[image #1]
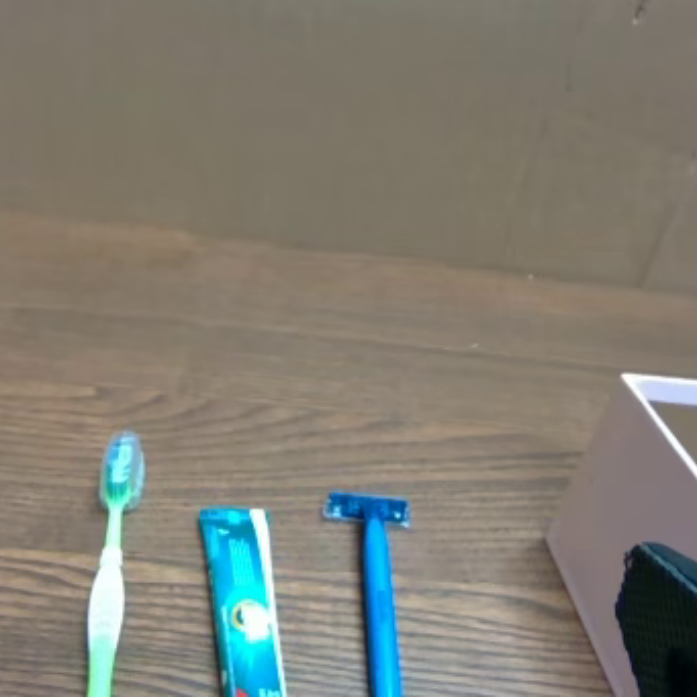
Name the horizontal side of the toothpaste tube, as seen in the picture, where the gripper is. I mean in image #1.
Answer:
right
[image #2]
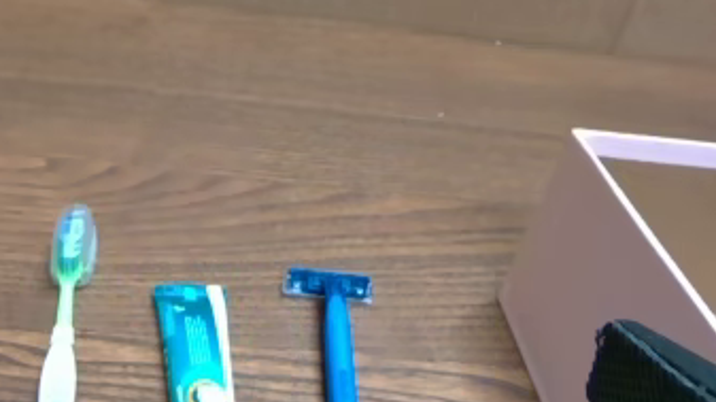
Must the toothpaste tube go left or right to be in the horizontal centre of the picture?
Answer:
right
